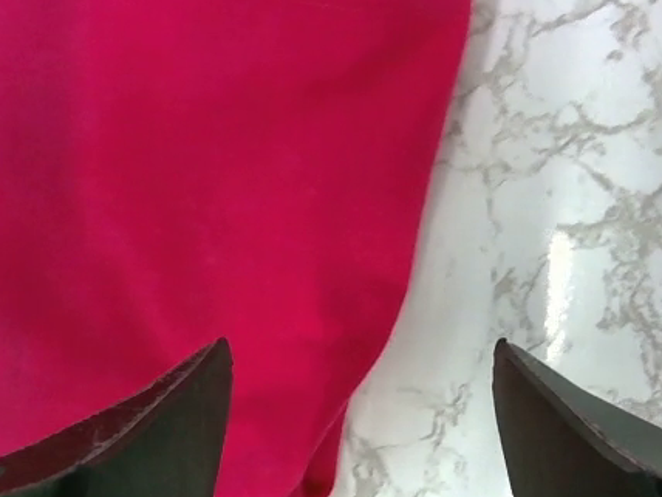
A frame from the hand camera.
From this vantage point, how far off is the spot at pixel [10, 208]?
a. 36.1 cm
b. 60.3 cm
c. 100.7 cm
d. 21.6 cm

d. 21.6 cm

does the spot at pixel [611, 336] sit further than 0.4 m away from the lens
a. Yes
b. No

b. No

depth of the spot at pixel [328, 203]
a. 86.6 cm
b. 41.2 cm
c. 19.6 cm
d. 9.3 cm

c. 19.6 cm

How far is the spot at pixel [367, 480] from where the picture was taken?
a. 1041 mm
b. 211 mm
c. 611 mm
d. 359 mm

b. 211 mm

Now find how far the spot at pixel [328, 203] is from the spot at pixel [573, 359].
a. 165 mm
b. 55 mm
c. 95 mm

c. 95 mm

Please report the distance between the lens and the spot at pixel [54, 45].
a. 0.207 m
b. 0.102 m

a. 0.207 m

